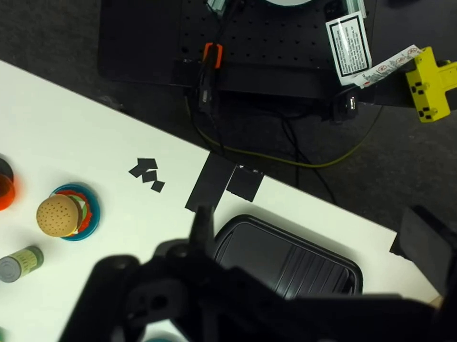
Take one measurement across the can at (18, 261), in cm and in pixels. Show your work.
Real size ~ 4.1 cm
Edges: (14, 252), (24, 275)
Size in the image = sqrt((24 - 14)**2 + (275 - 252)**2) = 25 px
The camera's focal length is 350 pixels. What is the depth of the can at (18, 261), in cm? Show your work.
Depth = focal length * real size / size in the image = 350 * 4.1 / 25 = 57.4 cm
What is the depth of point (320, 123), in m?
1.397
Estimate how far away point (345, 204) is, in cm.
142.4
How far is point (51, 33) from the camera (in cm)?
143.7
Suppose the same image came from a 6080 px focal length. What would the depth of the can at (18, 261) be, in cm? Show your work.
Depth = focal length * real size / size in the image = 6080 * 4.1 / 25 = 997.1 cm
